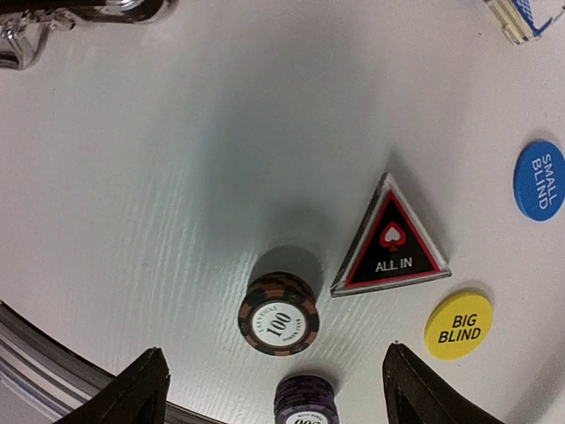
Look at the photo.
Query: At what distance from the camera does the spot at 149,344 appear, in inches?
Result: Approx. 7.1 in
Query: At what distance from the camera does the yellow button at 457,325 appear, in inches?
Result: Approx. 6.2 in
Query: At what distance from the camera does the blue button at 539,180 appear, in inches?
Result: Approx. 5.4 in
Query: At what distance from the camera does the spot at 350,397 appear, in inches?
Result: Approx. 7.1 in
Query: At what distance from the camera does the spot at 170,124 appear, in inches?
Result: Approx. 5.9 in
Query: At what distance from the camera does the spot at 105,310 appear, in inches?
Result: Approx. 7.0 in
